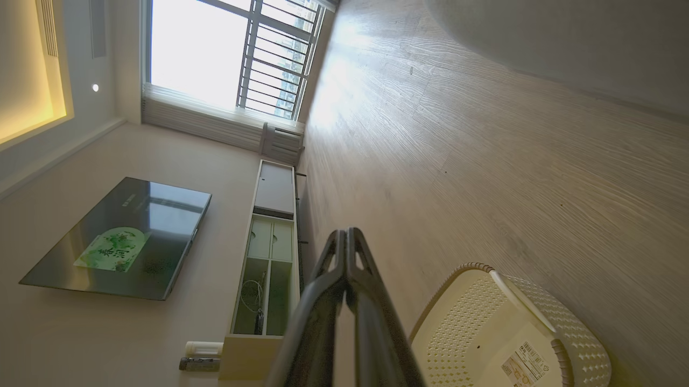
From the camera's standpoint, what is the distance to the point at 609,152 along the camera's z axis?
39.1 cm

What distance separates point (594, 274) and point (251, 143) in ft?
12.257

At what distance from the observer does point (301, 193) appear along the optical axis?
3.053 meters

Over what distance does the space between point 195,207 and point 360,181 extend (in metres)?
1.659

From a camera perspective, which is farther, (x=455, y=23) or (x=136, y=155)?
(x=136, y=155)

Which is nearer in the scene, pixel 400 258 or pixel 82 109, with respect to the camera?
pixel 400 258

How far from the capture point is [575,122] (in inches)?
17.55

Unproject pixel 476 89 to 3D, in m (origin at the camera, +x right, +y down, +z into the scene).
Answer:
(0.349, -0.272, 0.693)

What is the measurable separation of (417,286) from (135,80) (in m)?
4.228

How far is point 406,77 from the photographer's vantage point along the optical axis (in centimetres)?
108.7

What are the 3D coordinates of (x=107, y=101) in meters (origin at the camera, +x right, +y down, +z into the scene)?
(-2.941, -1.138, 3.230)

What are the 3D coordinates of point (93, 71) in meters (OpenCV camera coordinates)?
(-2.855, -1.388, 2.930)

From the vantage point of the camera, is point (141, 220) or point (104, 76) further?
point (104, 76)

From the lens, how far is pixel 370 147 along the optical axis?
1.334m

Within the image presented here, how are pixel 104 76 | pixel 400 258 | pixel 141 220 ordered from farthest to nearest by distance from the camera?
pixel 104 76 → pixel 141 220 → pixel 400 258

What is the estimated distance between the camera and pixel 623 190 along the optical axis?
36.7cm

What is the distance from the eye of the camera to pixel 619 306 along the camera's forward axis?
34.7 cm

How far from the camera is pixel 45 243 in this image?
5.538 ft

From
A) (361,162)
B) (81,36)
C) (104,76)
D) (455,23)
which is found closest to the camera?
(455,23)

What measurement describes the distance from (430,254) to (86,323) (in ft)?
6.002

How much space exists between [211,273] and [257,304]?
550mm

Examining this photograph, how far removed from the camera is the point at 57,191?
82.49 inches

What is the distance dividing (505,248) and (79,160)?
11.604 ft
